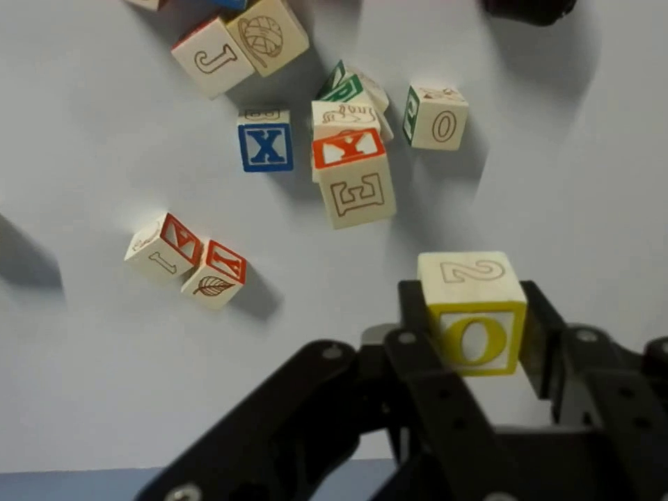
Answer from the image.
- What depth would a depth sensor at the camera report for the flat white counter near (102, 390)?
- About 44.4 centimeters
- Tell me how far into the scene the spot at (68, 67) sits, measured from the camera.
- About 29.3 centimeters
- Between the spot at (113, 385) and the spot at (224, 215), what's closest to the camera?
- The spot at (224, 215)
